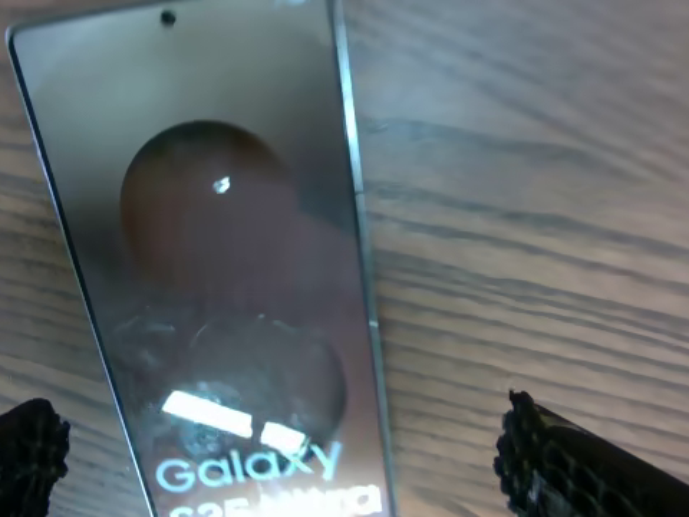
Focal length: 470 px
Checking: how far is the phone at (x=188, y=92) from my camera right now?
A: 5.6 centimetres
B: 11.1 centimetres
B
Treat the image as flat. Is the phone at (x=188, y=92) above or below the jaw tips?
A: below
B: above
B
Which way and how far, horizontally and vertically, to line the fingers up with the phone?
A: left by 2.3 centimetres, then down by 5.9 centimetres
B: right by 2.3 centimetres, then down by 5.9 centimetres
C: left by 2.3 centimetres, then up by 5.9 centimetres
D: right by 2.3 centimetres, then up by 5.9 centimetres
C
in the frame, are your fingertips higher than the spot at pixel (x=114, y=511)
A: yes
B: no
A
